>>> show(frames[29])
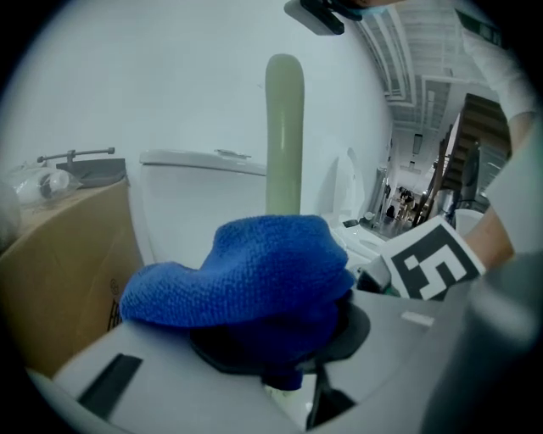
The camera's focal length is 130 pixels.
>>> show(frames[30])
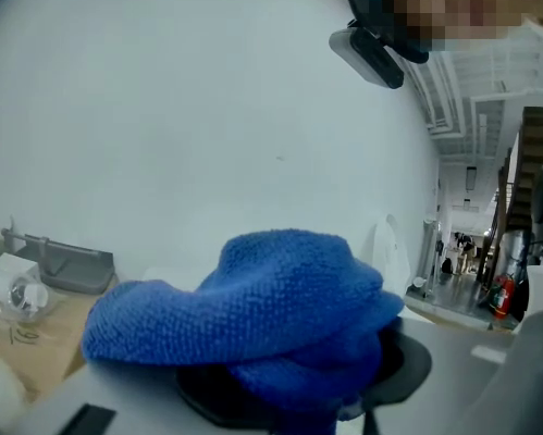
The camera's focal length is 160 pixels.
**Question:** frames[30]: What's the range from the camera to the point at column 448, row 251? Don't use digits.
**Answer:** three thousand five hundred fifty-six millimetres

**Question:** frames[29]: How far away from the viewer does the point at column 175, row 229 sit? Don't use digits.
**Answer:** two hundred twenty-one millimetres

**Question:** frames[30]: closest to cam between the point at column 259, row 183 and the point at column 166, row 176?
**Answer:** the point at column 166, row 176

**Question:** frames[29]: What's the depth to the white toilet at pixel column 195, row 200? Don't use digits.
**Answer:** two hundred twenty-eight millimetres

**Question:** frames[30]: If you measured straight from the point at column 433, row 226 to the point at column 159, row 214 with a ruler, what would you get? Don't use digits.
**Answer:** two thousand five hundred eighty-eight millimetres

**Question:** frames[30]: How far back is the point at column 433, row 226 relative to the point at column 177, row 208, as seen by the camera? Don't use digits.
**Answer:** one thousand eighty-nine millimetres

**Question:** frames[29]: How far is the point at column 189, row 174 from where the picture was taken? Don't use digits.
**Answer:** two hundred three millimetres

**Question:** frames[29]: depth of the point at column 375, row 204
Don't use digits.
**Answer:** one thousand nine hundred seventy-eight millimetres

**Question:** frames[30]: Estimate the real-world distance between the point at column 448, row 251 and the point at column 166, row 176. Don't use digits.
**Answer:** seven thousand sixty-five millimetres

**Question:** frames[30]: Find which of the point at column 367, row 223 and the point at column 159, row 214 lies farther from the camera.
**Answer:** the point at column 367, row 223

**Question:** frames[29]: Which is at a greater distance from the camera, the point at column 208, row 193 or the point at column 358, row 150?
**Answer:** the point at column 358, row 150

